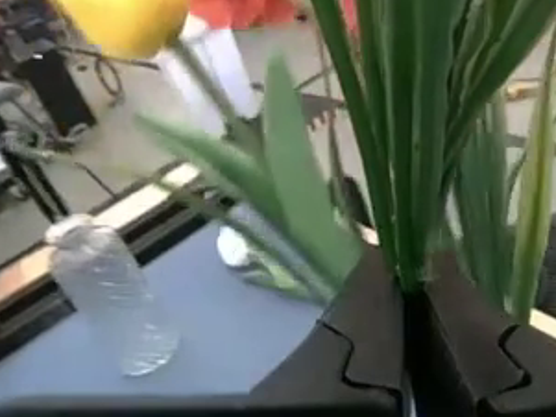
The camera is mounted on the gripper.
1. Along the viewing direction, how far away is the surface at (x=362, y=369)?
6.3 cm
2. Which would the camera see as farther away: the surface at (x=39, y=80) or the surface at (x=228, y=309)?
The surface at (x=39, y=80)
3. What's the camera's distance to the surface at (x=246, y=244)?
55.5 cm
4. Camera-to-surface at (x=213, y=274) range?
59.0 cm
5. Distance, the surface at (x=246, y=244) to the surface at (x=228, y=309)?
6.0 cm
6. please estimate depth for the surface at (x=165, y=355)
51.2 cm
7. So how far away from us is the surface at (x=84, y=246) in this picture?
46.1 cm
